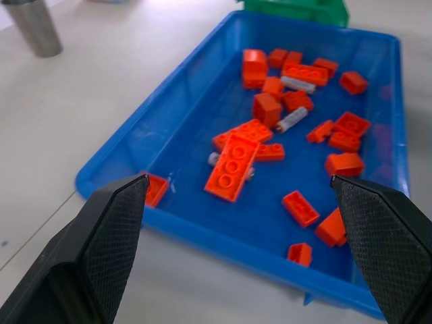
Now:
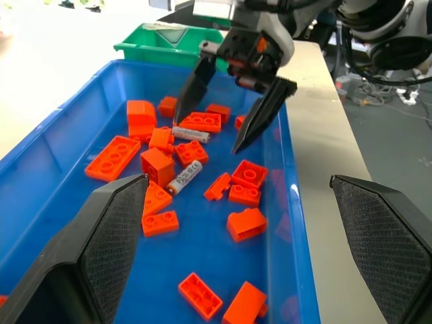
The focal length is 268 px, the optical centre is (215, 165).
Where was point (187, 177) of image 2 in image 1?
[293, 119]
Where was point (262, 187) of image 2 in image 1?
[363, 137]
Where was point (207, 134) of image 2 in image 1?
[313, 86]
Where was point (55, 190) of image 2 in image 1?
[186, 116]
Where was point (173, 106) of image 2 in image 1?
[282, 58]
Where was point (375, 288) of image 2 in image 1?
on the gripper
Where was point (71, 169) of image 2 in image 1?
[197, 102]
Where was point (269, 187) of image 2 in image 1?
[370, 138]
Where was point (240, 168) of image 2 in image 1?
[343, 118]
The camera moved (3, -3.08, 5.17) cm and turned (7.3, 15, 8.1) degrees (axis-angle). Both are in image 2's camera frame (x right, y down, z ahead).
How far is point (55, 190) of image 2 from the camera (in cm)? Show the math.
Same point in image 1: (186, 116)
Lens distortion: small
Without the rotation = (186, 116) rotated by (-7.3, -15, -8.1) degrees = (108, 159)
Parallax in x = 108 − 55 = 53 px
Pixels from centre = 108 − 215 = -107 px
Depth = (focal length × move right − pixels from centre × move ahead) ÷ parallax = (268 × 3 − (-107) × 5.17) ÷ 53 = (804 − (-553.19)) ÷ 53 = 1357.19 ÷ 53 = 25.6 cm
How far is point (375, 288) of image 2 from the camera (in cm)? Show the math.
Same point in image 1: it moves with the camera, so can't triangulate
Depth by eye ≈ 7.4 cm
